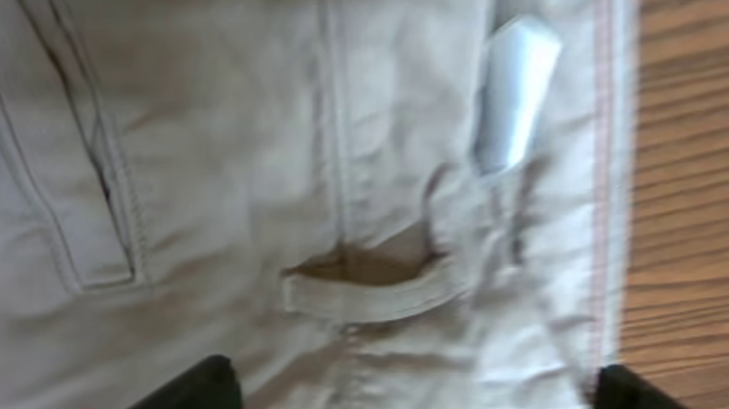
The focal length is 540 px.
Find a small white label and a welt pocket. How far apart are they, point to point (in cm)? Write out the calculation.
Small white label: at (516, 87), depth ≈ 18.1 cm
Welt pocket: at (76, 188), depth ≈ 17.0 cm
Gap in the image plane ≈ 14.7 cm
Depth gap = 18.1 − 17.0 = 1.1 cm
Distance = √(gap in the image plane² + depth gap²) = √(14.7² + 1.1²) = 14.7 cm
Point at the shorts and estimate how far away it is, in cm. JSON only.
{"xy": [220, 147], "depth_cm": 17.2}
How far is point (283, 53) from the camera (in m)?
0.165
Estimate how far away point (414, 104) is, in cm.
17.8
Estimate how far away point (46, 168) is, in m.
0.167
